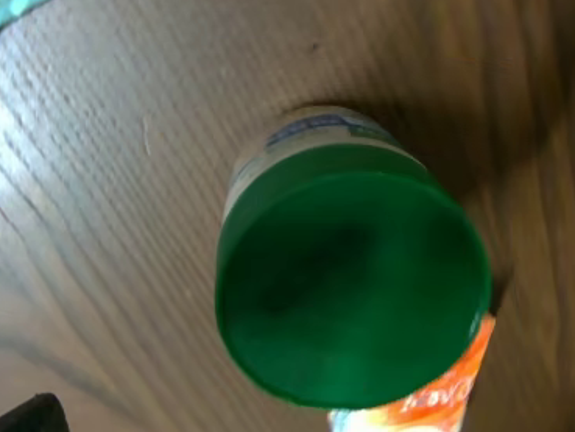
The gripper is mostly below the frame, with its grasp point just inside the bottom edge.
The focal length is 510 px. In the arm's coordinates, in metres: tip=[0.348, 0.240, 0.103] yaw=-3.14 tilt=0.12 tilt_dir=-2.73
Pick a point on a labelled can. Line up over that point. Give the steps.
Labelled can: pixel (356, 283)
Going straight down, the gripper lands at: (294, 336)
Offset right in the image: about 0.015 m
Offset up in the image: about 0.014 m
Image right, in the arm's axes = (cos(yaw), sin(yaw)) = (cos(-3.14), sin(-3.14)) = (-1.000, -0.002)
Image up, in the arm's axes = (-sin(yaw), cos(yaw)) = (0.002, -1.000)
Move = offset right * image right + offset up * image up = 0.015 * (-1.000, -0.002) + 0.014 * (0.002, -1.000) = (-0.015, -0.014) m
Goal = tip + move = (0.348, 0.240) + (-0.015, -0.014) = (0.333, 0.226) m
Length of the move = sqrt((-0.015)^2 + (-0.014)^2) = 0.021 m
Lined up already (within 0.02 m)? 0.021 >= 0.02, so no
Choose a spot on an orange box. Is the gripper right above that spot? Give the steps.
Orange box: pixel (401, 431)
Going straight down, the gripper lands at: (294, 336)
Offset right in the image: about 0.048 m
Offset up in the image: about -0.083 m
Image right, in the arm's axes = (cos(yaw), sin(yaw)) = (cos(-3.14), sin(-3.14)) = (-1.000, -0.002)
Image up, in the arm's axes = (-sin(yaw), cos(yaw)) = (0.002, -1.000)
Move = offset right * image right + offset up * image up = 0.048 * (-1.000, -0.002) + (-0.083) * (0.002, -1.000) = (-0.048, 0.083) m
Goal = tip + move = (0.348, 0.240) + (-0.048, 0.083) = (0.300, 0.323) m
Length of the move = sqrt((-0.048)^2 + 0.083^2) = 0.096 m
Lined up (within 0.02 m)? 0.096 >= 0.02, so no
